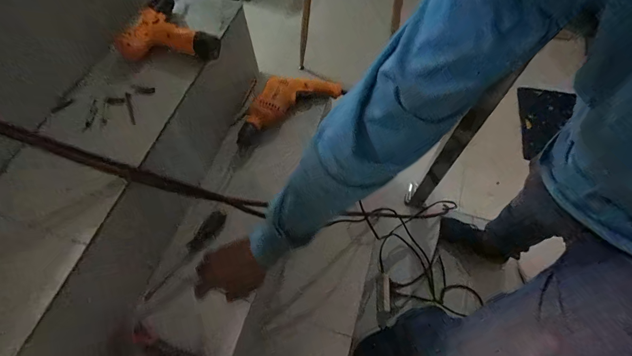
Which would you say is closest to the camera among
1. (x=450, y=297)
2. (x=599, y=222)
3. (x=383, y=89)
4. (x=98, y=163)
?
(x=383, y=89)

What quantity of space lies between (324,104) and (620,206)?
637mm

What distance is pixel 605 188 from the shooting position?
0.414 m

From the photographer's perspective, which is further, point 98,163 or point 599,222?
point 98,163

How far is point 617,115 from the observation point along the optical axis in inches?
15.51

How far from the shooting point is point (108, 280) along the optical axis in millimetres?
596

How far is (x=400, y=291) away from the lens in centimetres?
100.0

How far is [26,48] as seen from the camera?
524 millimetres

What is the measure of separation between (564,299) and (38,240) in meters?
0.870

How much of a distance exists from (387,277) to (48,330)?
867 mm

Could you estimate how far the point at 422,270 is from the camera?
1.028 meters

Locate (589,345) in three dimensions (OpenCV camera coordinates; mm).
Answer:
(387, 237, 426)

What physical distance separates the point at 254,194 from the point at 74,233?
1.278 feet

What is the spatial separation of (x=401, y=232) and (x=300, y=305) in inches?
18.28

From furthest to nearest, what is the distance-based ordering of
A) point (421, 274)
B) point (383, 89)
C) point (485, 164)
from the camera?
point (485, 164), point (421, 274), point (383, 89)

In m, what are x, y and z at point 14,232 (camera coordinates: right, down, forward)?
(-0.501, 0.091, 0.500)

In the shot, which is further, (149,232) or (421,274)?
(421,274)

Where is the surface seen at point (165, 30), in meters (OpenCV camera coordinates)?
(-0.322, -0.315, 0.645)

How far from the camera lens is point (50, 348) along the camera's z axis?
519mm

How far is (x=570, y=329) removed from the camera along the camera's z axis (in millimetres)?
445

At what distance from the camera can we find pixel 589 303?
447 mm

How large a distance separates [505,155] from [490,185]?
0.179 m

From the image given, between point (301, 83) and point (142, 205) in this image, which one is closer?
point (142, 205)
